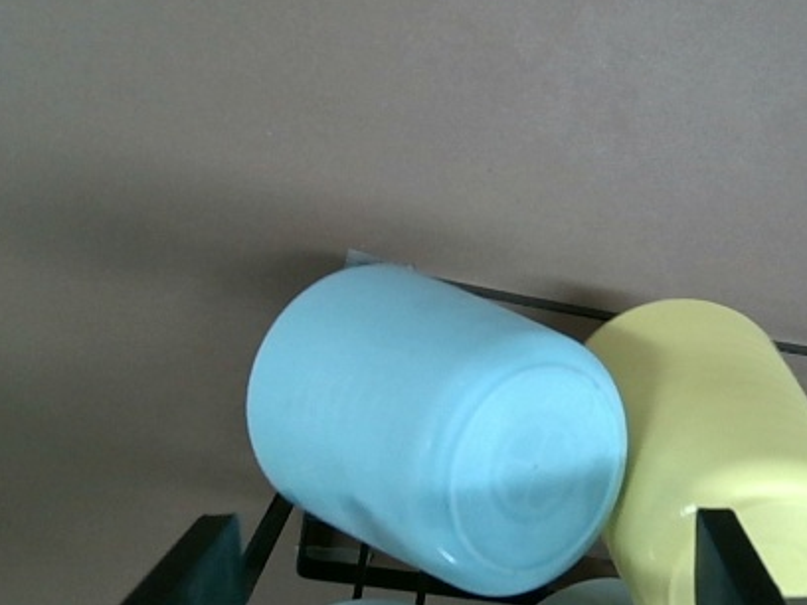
Question: Measure how far the yellow cup seen at x=732, y=475 and the light blue cup seen at x=438, y=428 are from each other.
Answer: 6.5 cm.

Question: Width of the light blue cup seen at x=438, y=428 please.
Answer: 6.3 cm.

Question: How far off is the yellow cup seen at x=732, y=475 from whoever took this picture?
Answer: 16.7 cm.

